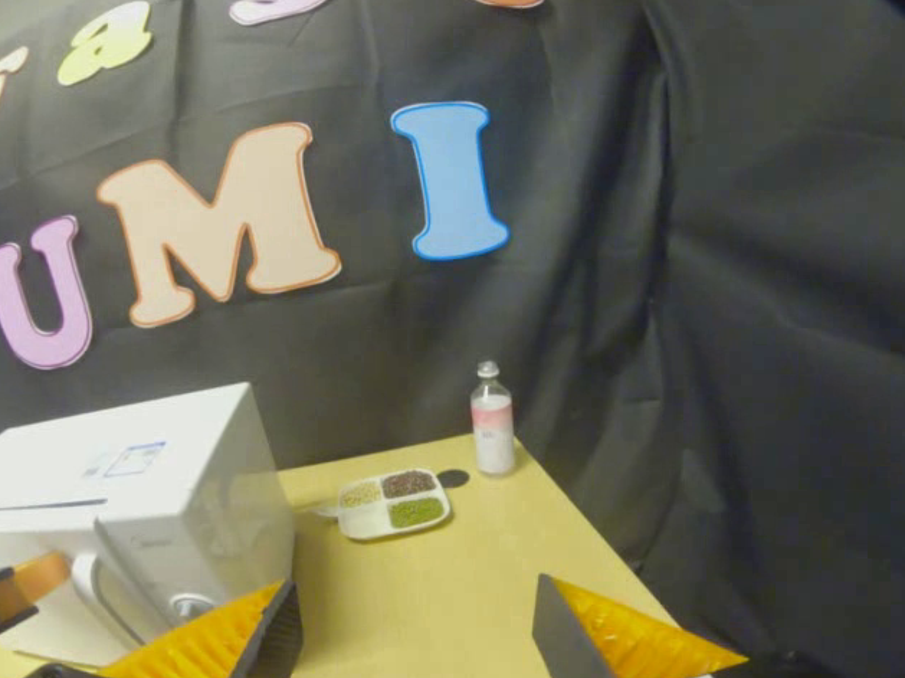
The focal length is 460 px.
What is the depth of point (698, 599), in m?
0.77
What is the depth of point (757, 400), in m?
0.59
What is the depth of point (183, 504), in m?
0.29
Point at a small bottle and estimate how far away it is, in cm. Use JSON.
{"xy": [494, 423], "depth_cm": 64.9}
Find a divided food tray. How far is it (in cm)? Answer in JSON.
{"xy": [390, 503], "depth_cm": 64.9}
